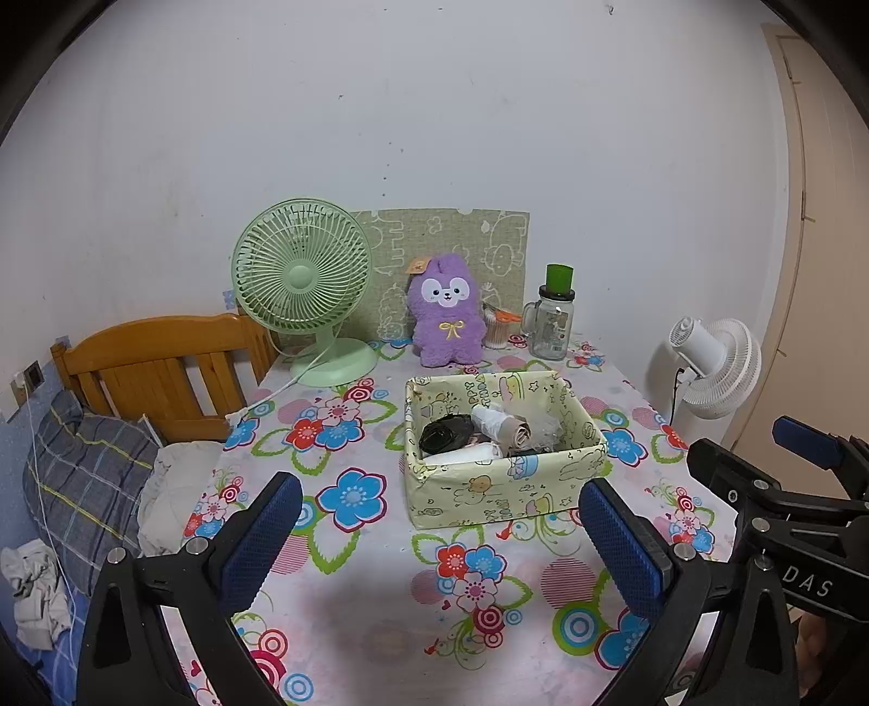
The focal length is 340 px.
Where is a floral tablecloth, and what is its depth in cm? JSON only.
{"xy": [381, 598], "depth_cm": 25.9}
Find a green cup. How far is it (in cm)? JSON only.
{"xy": [559, 279], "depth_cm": 57.8}
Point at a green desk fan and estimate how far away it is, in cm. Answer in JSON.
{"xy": [304, 283], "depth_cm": 43.4}
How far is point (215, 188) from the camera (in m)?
0.508
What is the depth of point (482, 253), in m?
0.667
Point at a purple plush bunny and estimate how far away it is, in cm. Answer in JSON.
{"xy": [447, 313], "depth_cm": 60.4}
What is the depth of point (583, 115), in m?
0.509
